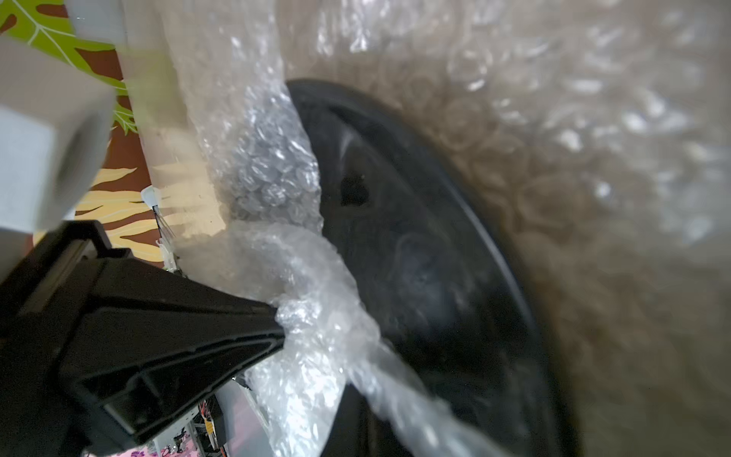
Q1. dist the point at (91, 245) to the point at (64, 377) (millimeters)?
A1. 70 mm

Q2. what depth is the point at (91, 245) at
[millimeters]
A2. 119 mm

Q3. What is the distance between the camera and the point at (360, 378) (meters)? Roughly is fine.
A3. 0.08 m

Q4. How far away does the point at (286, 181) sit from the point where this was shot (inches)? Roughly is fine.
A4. 4 in

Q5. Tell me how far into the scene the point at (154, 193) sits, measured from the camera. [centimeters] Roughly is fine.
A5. 51 cm

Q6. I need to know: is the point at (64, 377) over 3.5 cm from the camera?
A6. yes

